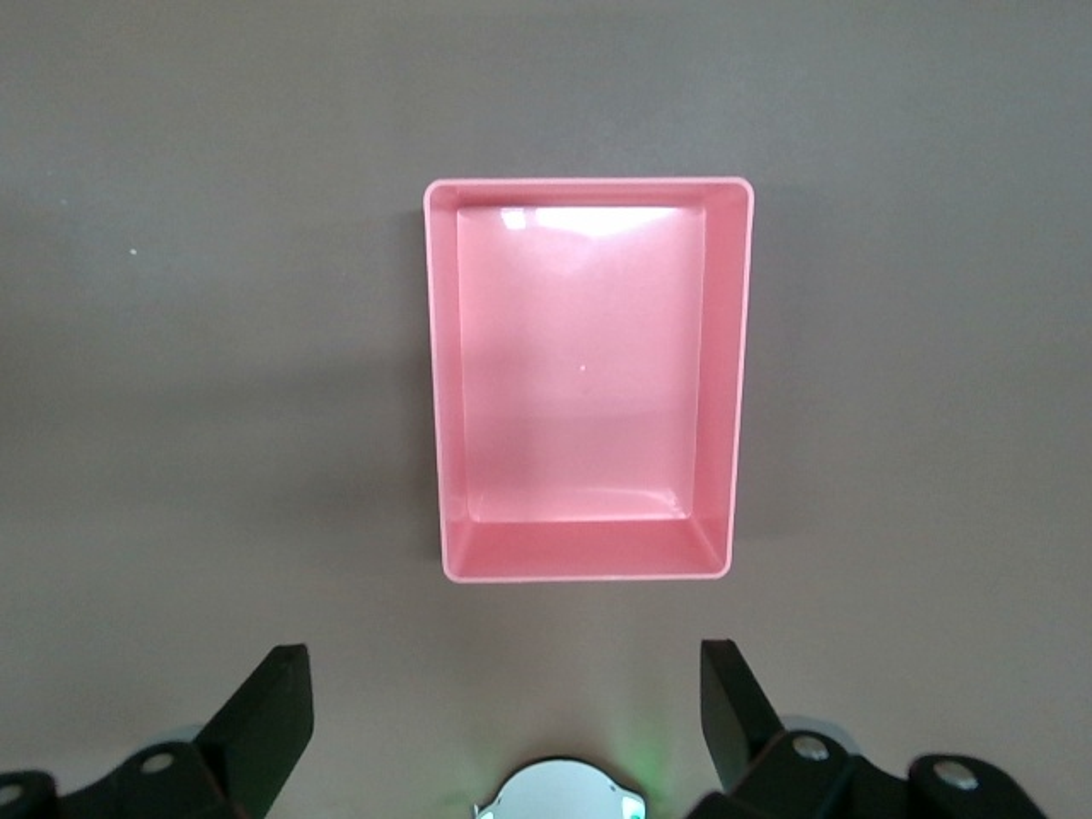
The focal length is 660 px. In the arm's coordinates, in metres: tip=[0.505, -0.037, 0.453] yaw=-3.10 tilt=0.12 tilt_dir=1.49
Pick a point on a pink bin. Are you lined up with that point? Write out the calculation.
Pink bin: pixel (589, 546)
Spot straight below the gripper: (540, 360)
Gap right in the picture ≈ 0.044 m
Gap up in the picture ≈ -0.165 m
Picture right, in the arm's axes = (cos(yaw), sin(yaw)) = (cos(-3.10), sin(-3.10)) = (-0.999, -0.042)
Picture up, in the arm's axes = (-sin(yaw), cos(yaw)) = (0.042, -0.999)
Move = gap right · picture right + gap up · picture up = 0.044 · (-0.999, -0.042) + (-0.165) · (0.042, -0.999) = (-0.051, 0.163) m
New position = tip + move = (0.505, -0.037) + (-0.051, 0.163) = (0.454, 0.126) m
Length of the move = √((-0.051)² + 0.163²) = 0.171 m
Lined up (within 0.02 m)? 0.171 ≥ 0.02, so no
